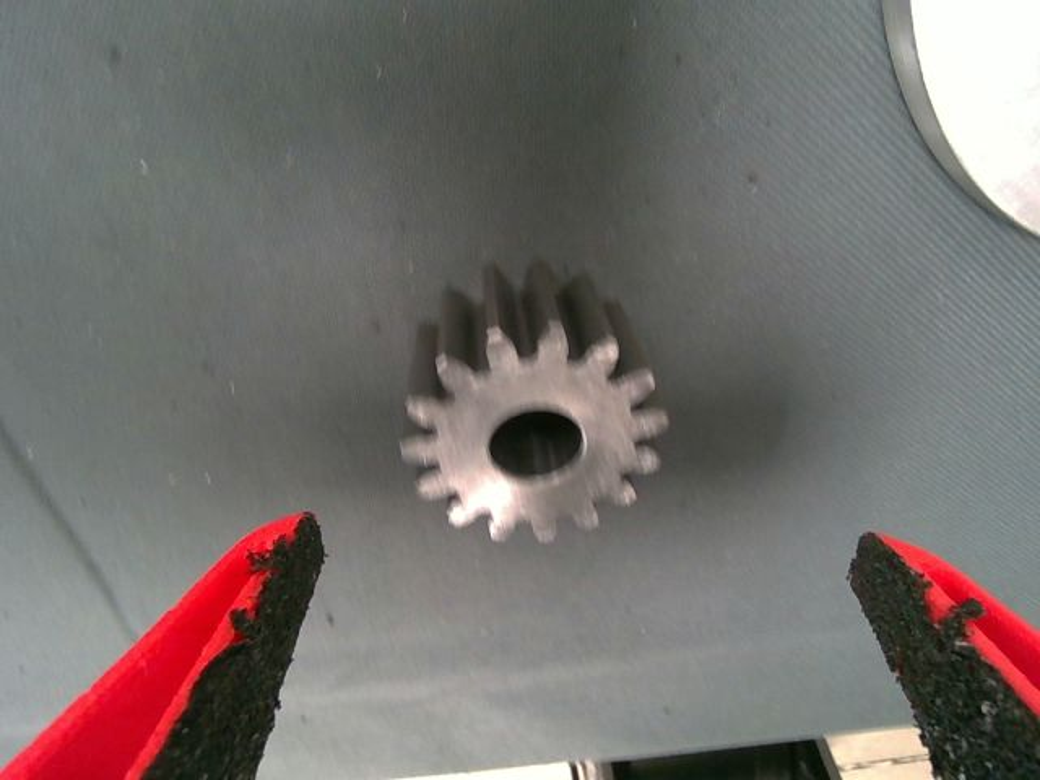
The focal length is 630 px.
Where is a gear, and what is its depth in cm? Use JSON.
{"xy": [532, 382], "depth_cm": 9.2}
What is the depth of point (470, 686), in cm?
17.5
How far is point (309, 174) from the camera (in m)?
0.10
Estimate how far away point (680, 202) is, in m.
0.10
